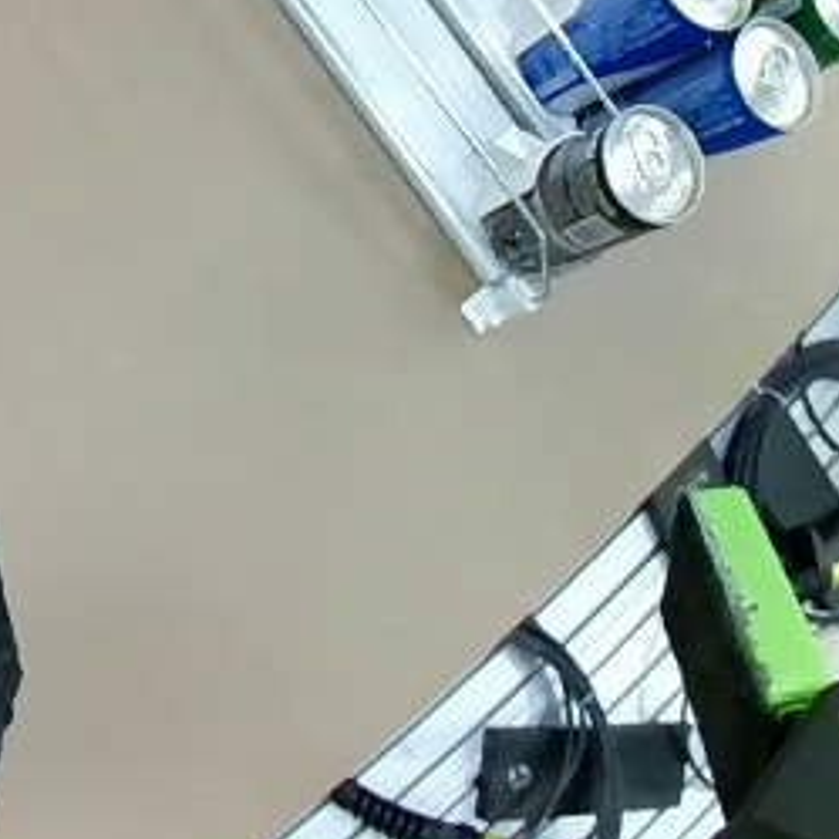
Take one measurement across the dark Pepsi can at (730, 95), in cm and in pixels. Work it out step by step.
Real span: about 4.5 cm
Endpoints: (707, 52), (755, 141)
Apparent span = sqrt((755 - 707)^2 + (141 - 52)^2) = 101 px
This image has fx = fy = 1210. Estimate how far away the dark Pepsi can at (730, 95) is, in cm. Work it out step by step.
Depth = focal length * real span / apparent span = 1210 * 4.5 / 101 = 53.9 cm
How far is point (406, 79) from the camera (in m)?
0.61
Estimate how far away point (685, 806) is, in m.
0.74
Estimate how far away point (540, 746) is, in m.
0.71
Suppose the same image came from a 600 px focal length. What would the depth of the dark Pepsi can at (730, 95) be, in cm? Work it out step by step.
Depth = focal length * real span / apparent span = 600 * 4.5 / 101 = 26.7 cm
